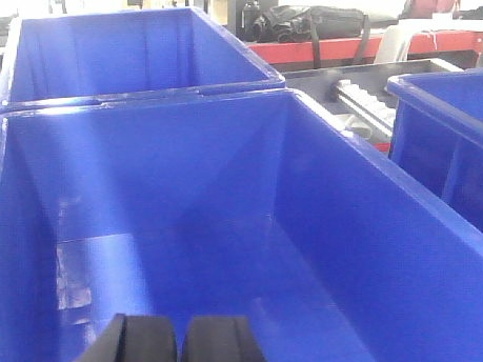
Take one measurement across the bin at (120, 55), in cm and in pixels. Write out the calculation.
Real size ≈ 35.2 cm
Edges: (3, 66), (244, 45)
Apparent size = √((244 - 3)² + (66 - 45)²) = 242 px
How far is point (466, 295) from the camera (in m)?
0.36
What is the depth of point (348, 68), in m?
1.11
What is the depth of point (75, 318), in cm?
54.0
